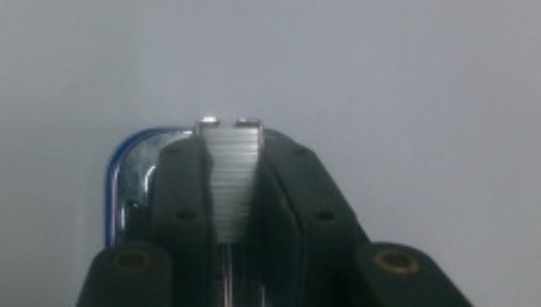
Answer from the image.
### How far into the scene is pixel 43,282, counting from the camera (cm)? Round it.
13 centimeters.

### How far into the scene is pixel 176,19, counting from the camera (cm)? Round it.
16 centimeters.

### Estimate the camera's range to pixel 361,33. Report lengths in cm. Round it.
17 centimeters.

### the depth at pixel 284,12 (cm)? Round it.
16 centimeters.

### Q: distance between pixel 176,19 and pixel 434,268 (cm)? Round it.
11 centimeters.

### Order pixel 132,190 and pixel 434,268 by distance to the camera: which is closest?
Pixel 434,268.

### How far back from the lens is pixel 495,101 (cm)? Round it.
17 centimeters.

